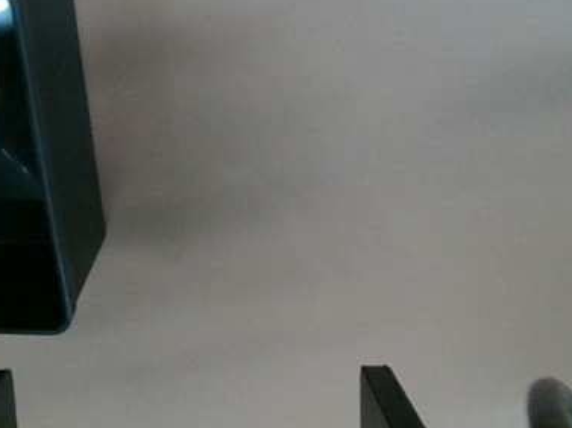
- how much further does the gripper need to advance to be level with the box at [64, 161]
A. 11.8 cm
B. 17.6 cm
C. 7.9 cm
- B. 17.6 cm
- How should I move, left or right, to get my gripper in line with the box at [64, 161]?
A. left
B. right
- A. left
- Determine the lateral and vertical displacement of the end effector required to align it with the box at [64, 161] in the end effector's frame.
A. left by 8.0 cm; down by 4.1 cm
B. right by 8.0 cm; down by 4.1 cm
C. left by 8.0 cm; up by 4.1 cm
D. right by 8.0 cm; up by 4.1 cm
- C. left by 8.0 cm; up by 4.1 cm
